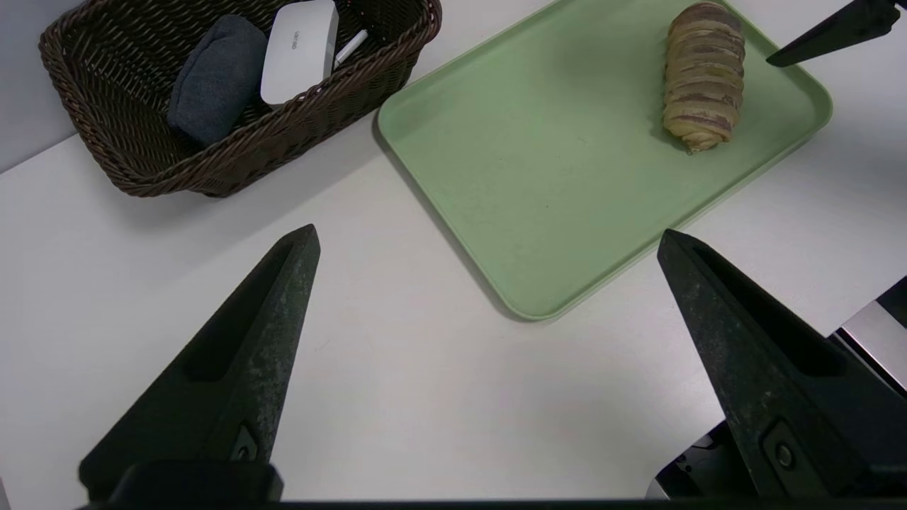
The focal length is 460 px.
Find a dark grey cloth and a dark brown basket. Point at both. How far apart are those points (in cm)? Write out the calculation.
Dark grey cloth: pixel (215, 87), depth ≈ 41.2 cm
Dark brown basket: pixel (117, 44), depth ≈ 41.0 cm
Difference across the image ≈ 9.6 cm
Depth difference = 41.2 - 41.0 = 0.2 cm
Distance = √(difference across the image² + depth difference²) = √(9.6² + 0.2²) = 9.6 cm
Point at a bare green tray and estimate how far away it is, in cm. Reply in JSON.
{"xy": [555, 176], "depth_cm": 43.3}
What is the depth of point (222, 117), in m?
0.418
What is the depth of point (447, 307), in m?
0.401
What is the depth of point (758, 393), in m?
0.084
